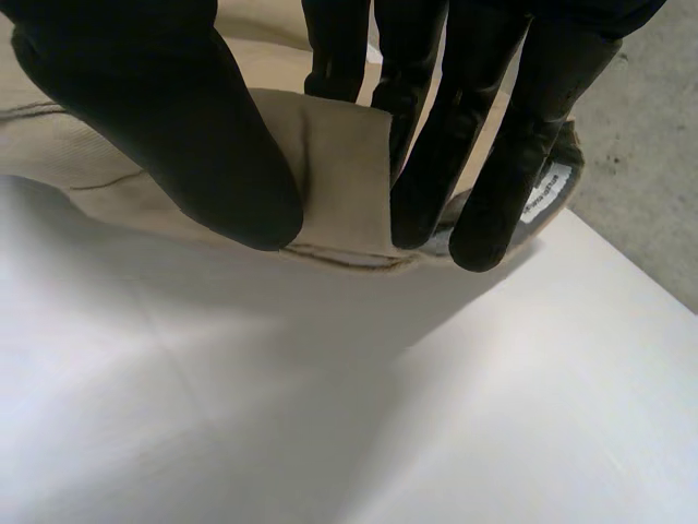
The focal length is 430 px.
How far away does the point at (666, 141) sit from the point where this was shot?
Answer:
47.9 centimetres
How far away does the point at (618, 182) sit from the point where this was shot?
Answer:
51.7 centimetres
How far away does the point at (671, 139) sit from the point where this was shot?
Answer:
47.5 centimetres
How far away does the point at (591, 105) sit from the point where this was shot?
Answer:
52.2 centimetres
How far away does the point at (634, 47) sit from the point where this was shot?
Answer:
48.3 centimetres
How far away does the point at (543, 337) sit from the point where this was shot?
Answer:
33.3 centimetres
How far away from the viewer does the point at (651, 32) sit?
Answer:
47.0 centimetres
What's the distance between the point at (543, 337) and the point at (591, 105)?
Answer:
34.6 centimetres
